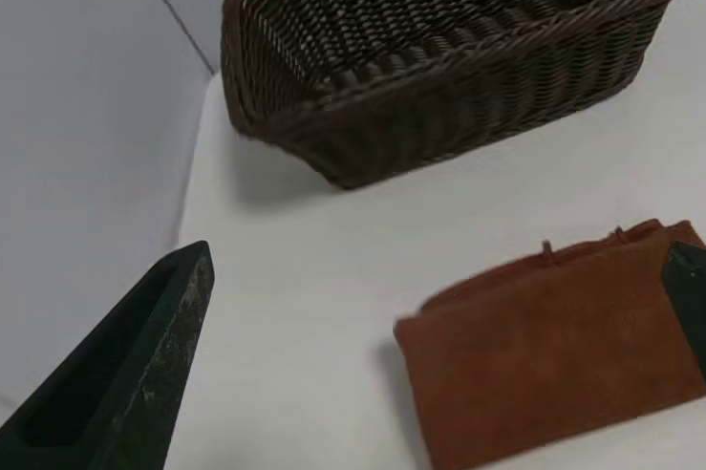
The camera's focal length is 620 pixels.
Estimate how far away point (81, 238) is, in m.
0.411
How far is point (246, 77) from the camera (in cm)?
40.8
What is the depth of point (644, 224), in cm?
35.5
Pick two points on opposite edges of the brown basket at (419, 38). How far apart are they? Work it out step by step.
Actual size ≈ 27.4 cm
Edges: (222, 57), (642, 57)
Apparent size = 642 − 222 = 420 px
